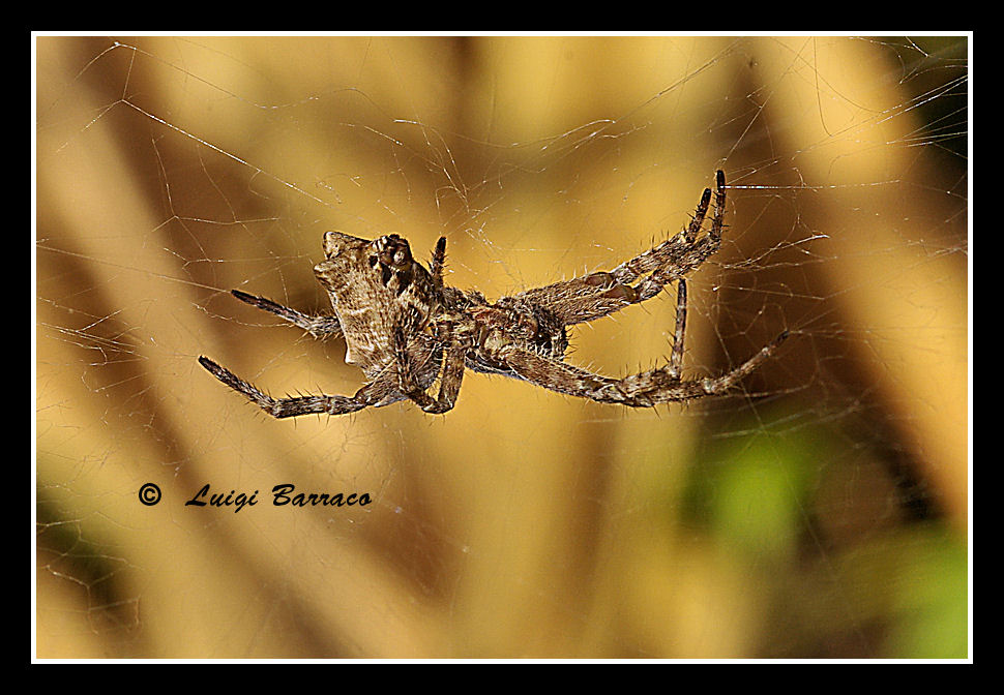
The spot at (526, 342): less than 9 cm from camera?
yes
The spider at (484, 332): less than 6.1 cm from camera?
yes
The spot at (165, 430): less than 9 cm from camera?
yes
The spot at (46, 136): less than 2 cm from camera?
no
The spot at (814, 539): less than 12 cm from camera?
yes
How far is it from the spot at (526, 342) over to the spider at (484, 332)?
2 mm
